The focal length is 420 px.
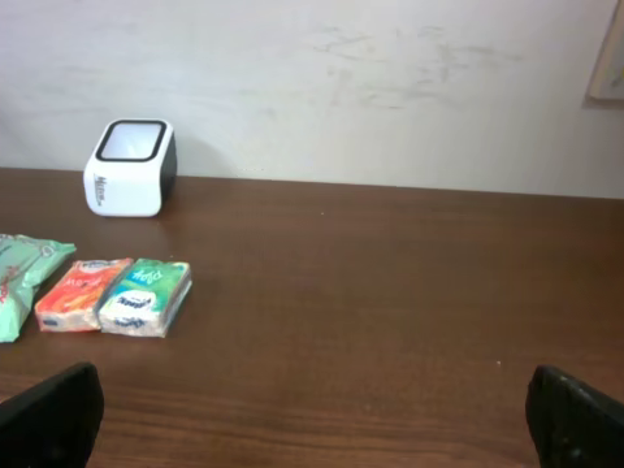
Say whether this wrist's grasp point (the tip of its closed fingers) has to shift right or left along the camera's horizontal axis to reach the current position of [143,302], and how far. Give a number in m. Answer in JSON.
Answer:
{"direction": "left", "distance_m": 0.134}

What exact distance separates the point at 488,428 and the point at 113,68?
59.7 centimetres

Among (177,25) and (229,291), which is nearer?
(229,291)

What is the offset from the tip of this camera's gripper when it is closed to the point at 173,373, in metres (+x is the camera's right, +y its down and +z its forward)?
(-0.101, 0.069, 0.215)

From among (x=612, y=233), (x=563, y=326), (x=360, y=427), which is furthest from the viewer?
(x=612, y=233)

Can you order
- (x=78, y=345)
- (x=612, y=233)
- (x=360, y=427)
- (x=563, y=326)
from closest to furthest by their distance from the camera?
(x=360, y=427), (x=78, y=345), (x=563, y=326), (x=612, y=233)

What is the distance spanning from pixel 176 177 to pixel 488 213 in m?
0.446

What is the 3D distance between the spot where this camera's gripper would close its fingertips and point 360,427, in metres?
0.208

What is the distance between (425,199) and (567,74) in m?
0.237

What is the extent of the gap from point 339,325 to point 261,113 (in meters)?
0.346

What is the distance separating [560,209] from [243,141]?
0.453m

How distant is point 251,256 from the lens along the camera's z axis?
45.0 centimetres

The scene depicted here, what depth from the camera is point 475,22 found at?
0.517 m

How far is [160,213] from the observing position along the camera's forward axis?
0.528 m

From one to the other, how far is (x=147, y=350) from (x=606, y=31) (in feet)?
2.043

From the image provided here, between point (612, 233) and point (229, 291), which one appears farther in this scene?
point (612, 233)

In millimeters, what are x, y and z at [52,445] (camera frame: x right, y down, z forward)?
(-50, 40, 80)

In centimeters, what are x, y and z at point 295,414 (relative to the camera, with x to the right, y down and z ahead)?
(-1.1, 12.2, 28.5)

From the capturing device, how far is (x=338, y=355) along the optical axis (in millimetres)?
333

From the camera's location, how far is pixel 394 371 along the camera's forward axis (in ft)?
1.052

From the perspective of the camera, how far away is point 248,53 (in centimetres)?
55.0

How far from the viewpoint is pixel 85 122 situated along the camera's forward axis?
0.604m

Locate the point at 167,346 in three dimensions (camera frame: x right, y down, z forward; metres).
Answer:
(-0.115, 0.089, 0.334)

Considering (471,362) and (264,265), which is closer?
(471,362)

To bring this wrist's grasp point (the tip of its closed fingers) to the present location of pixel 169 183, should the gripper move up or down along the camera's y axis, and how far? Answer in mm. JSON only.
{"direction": "up", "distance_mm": 102}

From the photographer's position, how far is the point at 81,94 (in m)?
0.584

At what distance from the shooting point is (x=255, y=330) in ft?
1.158
